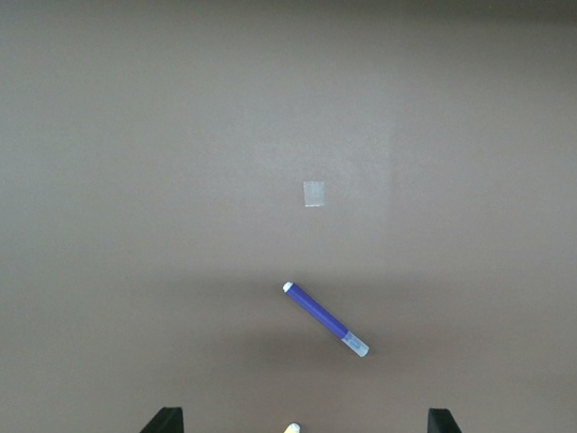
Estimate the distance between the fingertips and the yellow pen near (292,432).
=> 15.6 in
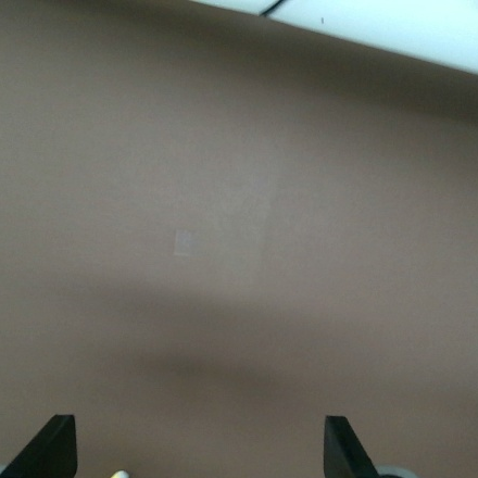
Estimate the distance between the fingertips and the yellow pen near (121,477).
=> 16.5 in
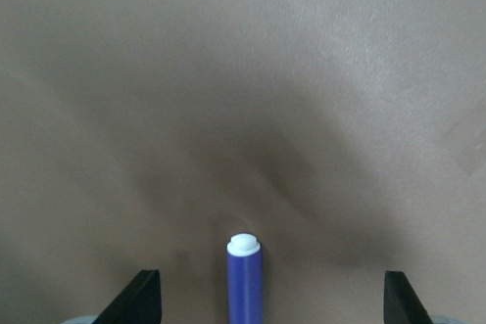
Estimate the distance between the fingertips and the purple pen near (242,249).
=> 0.8 in
